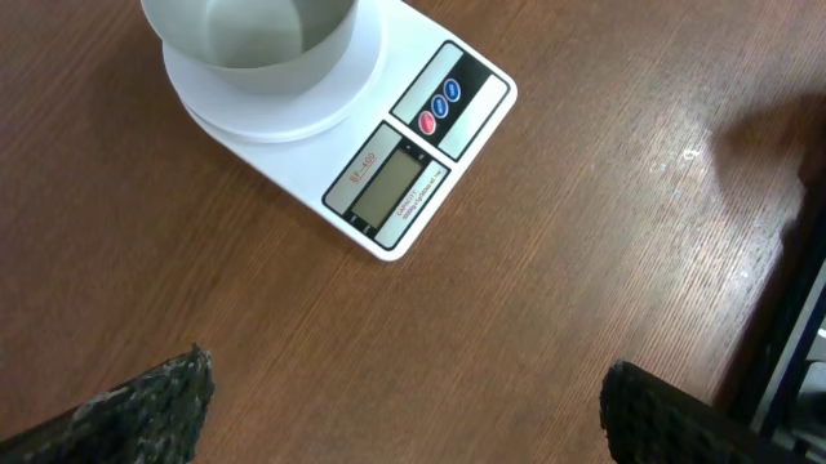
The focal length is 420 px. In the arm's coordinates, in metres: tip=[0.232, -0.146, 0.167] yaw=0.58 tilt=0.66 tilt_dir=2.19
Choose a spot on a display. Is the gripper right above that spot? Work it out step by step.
Display: pixel (377, 201)
Spot straight below the gripper: (418, 341)
Offset right in the picture ≈ -0.027 m
Offset up in the picture ≈ 0.087 m
Picture right, in the arm's axes = (cos(yaw), sin(yaw)) = (cos(0.58), sin(0.58)) = (0.836, 0.548)
Picture up, in the arm's axes = (-sin(yaw), cos(yaw)) = (-0.548, 0.836)
Move = offset right · picture right + offset up · picture up = -0.027 · (0.836, 0.548) + 0.087 · (-0.548, 0.836) = (-0.070, 0.058) m
Goal = tip + move = (0.232, -0.146) + (-0.070, 0.058) = (0.162, -0.088) m
Distance to move = √((-0.070)² + 0.058²) = 0.091 m
Lined up (within 0.02 m)? 0.091 ≥ 0.02, so no
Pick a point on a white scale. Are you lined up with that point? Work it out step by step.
White scale: pixel (365, 143)
Spot straight below the gripper: (418, 341)
Offset right in the picture ≈ -0.035 m
Offset up in the picture ≈ 0.125 m
Picture right, in the arm's axes = (cos(yaw), sin(yaw)) = (cos(0.58), sin(0.58)) = (0.836, 0.548)
Picture up, in the arm's axes = (-sin(yaw), cos(yaw)) = (-0.548, 0.836)
Move = offset right · picture right + offset up · picture up = -0.035 · (0.836, 0.548) + 0.125 · (-0.548, 0.836) = (-0.098, 0.085) m
Goal = tip + move = (0.232, -0.146) + (-0.098, 0.085) = (0.134, -0.061) m
Distance to move = √((-0.098)² + 0.085²) = 0.130 m
Lined up (within 0.02 m)? 0.130 ≥ 0.02, so no
